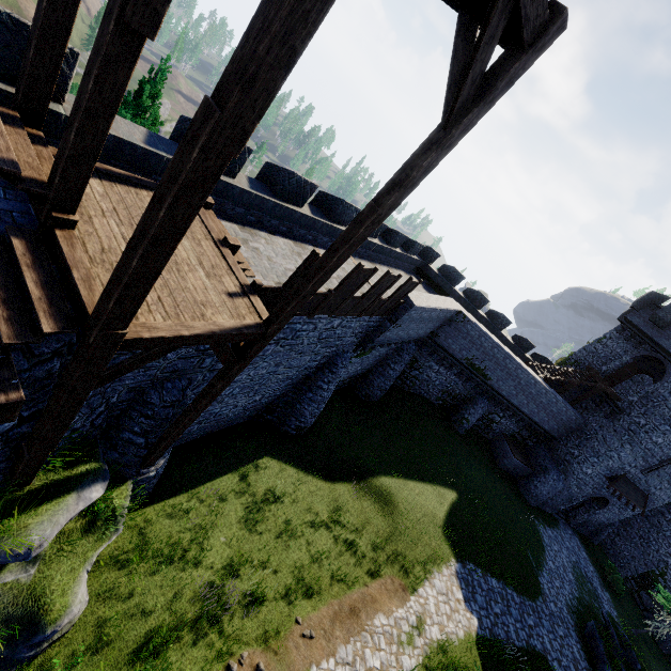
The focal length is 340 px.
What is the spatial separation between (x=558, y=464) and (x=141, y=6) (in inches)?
1347

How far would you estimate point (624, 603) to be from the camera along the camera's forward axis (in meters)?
27.2

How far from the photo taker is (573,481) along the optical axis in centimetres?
2678

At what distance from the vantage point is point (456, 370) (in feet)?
81.0

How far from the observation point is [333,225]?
13.4 meters

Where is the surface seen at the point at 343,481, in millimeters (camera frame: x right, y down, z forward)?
(392, 7297, 17194)

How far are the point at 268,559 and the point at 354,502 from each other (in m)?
5.81

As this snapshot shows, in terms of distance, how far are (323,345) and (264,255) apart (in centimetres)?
456

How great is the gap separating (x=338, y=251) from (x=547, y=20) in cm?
369

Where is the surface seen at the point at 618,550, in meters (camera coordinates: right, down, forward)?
(26.92, 20.50, 32.84)

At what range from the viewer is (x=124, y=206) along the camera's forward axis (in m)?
6.09

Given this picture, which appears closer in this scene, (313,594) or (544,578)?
(313,594)

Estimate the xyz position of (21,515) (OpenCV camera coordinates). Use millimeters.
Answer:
(-5510, 3156, 6006)

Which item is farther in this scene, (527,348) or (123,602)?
(527,348)

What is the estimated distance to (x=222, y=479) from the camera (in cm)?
1309

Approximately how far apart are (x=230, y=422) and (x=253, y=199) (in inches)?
378

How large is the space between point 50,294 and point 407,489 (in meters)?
18.0

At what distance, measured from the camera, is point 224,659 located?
27.4 feet

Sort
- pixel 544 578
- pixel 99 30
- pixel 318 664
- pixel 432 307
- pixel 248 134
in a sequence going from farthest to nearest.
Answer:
pixel 544 578
pixel 432 307
pixel 318 664
pixel 99 30
pixel 248 134

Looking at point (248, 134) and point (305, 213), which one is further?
point (305, 213)

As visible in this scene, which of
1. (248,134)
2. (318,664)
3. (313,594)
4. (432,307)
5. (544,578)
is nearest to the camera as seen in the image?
(248,134)

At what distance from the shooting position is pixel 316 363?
15.0 m

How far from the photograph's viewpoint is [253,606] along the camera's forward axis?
30.9 feet
